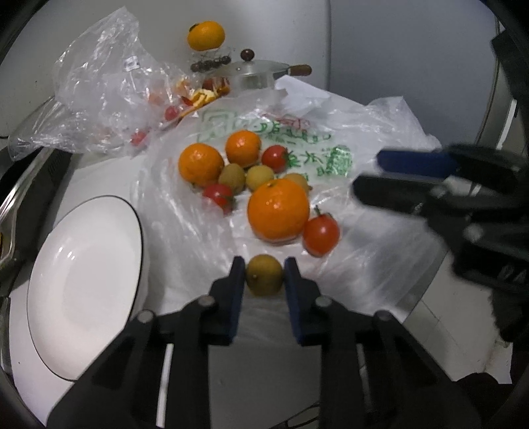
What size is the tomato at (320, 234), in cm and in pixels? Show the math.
Actual span: about 2.9 cm
Edge pixels: (309, 253), (332, 216)
Span in pixels = sqrt((332 - 309)^2 + (253 - 216)^2) = 44 px
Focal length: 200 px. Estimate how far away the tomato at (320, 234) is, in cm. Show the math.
Distance from the camera = focal length * actual span / span in pixels = 200 * 2.9 / 44 = 13.2 cm
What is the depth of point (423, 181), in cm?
6.9
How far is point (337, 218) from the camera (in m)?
0.157
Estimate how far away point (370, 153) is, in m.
0.199
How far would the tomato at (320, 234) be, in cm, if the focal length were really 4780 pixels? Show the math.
Distance from the camera = focal length * actual span / span in pixels = 4780 * 2.9 / 44 = 315.0 cm
